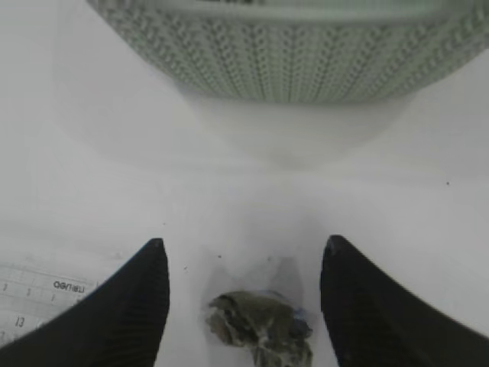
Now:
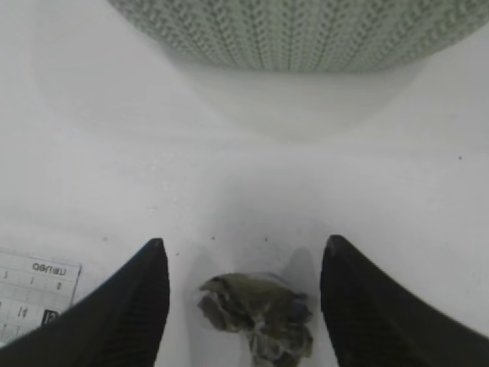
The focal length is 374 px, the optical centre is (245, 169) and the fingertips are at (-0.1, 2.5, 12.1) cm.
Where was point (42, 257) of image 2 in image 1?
[62, 275]
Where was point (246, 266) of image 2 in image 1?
[250, 284]
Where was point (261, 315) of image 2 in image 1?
[265, 330]
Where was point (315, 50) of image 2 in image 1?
[316, 77]
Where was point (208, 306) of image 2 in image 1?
[216, 321]
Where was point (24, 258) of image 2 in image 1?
[45, 276]
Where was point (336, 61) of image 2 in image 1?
[336, 88]
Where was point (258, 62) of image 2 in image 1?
[259, 89]
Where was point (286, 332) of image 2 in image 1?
[288, 347]
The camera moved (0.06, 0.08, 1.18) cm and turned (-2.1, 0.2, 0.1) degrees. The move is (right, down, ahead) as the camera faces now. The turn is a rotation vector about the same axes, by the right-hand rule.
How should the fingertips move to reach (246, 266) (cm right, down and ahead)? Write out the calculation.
In image 1: (250, 284)
Lens distortion: small
Corrected for the turn = (250, 284) rotated by (2.1, -0.2, -0.1) degrees = (249, 269)
Disparity in x = 249 - 246 = 3 px, too small to triangulate
Estimated depth ≈ 13.7 cm
Right of the camera = (x - centre x) · depth / focal length = (246 - 245) · 13.7 / 374 = 0.0 cm
Down from the camera = (y - centre y) · depth / focal length = (266 - 169) · 13.7 / 374 = 3.6 cm
Offset = (right, down, depth) - fingertips = (0.0, 3.6, 13.7) - (-0.1, 2.5, 12.1) = (0.1, 1.1, 1.6) cm
Between the fingers? maybe
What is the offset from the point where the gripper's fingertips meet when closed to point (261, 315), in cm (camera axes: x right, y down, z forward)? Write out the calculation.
In image 1: (265, 330)
Lens distortion: small
Corrected for the turn = (265, 330) rotated by (2.1, -0.2, -0.1) degrees = (264, 314)
Disparity in x = 264 - 261 = 3 px, too small to triangulate
Estimated depth ≈ 10.5 cm
Right of the camera = (x - centre x) · depth / focal length = (261 - 245) · 10.5 / 374 = 0.4 cm
Down from the camera = (y - centre y) · depth / focal length = (315 - 169) · 10.5 / 374 = 4.1 cm
Offset = (right, down, depth) - fingertips = (0.4, 4.1, 10.5) - (-0.1, 2.5, 12.1) = (0.5, 1.6, -1.6) cm
Between the fingers? yes
